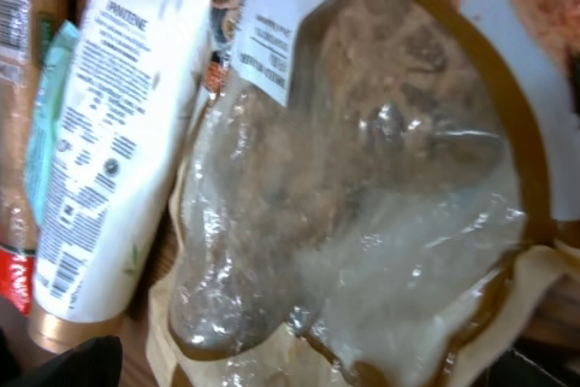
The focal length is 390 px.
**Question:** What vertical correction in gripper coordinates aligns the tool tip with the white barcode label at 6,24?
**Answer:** Up 79 mm.

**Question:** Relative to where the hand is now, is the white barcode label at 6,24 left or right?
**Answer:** Left.

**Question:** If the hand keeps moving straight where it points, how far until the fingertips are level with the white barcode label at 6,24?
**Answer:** 186 mm.

